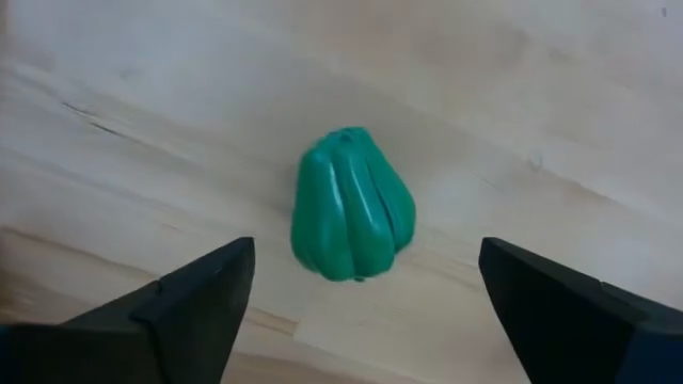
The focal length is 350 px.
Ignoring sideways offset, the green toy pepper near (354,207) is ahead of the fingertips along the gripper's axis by one centimetre.
